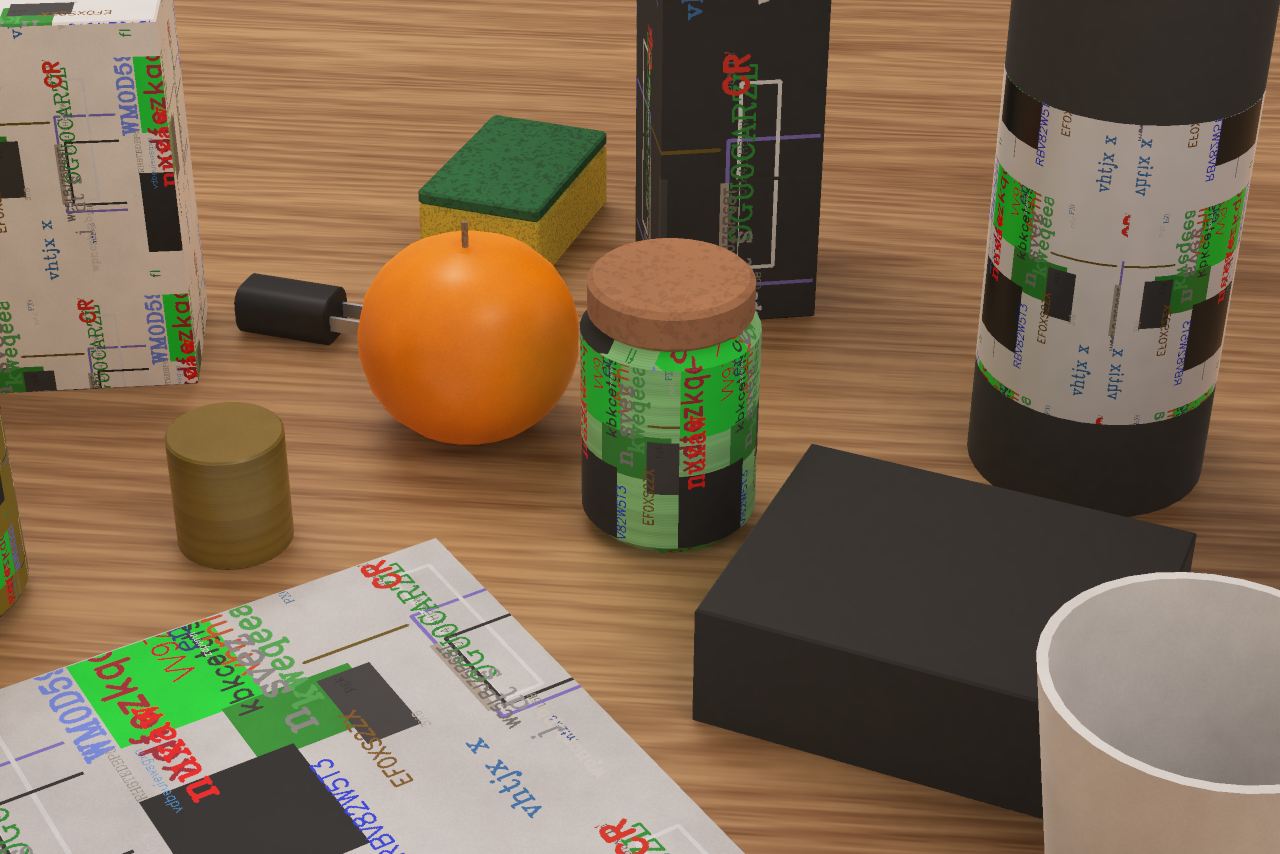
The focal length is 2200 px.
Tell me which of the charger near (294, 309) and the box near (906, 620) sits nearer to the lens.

the box

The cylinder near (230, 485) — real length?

58 millimetres

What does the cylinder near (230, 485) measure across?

40 millimetres

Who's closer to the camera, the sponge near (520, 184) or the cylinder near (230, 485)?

the cylinder

